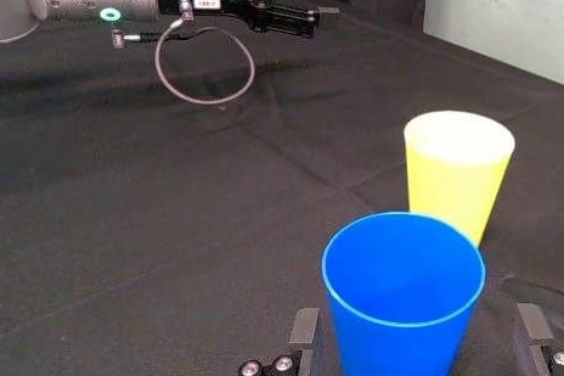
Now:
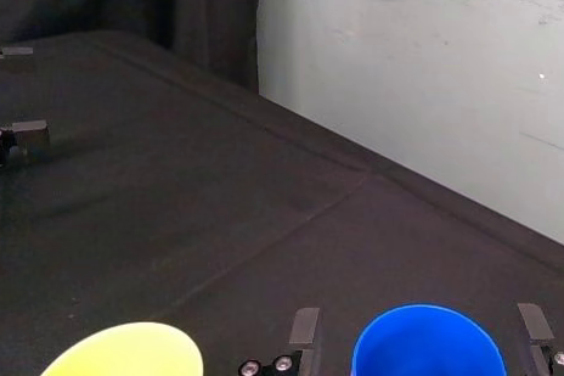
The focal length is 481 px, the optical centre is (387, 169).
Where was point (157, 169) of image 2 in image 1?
[375, 78]
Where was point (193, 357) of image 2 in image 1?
[498, 130]
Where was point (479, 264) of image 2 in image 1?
out of view
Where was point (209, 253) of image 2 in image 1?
hidden
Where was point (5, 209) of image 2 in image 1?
[275, 93]
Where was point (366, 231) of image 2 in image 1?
[558, 128]
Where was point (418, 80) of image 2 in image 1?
out of view
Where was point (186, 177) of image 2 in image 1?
[400, 84]
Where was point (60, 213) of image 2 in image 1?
[314, 98]
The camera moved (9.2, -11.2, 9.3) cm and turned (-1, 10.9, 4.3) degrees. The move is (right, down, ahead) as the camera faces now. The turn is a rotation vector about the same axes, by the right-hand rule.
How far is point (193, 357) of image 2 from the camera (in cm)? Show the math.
In image 1: (498, 130)
Lens distortion: small
With the camera's turn undone = (498, 130) rotated by (1, -10.9, -4.3) degrees = (401, 118)
Parallax in y = 118 - 357 = -239 px
Pixels from centre = 118 - 169 = -51 px
Depth = (focal length * move down - pixels from centre * move ahead) / parallax = (481 * (-11.2) - (-51) * 9.3) / (-239) = (-5387.2 - (-474.3)) / (-239) = -4912.9 / (-239) = 20.6 cm
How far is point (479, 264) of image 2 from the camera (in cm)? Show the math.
In image 1: out of view, so can't triangulate
Depth by eye ≈ 38.3 cm
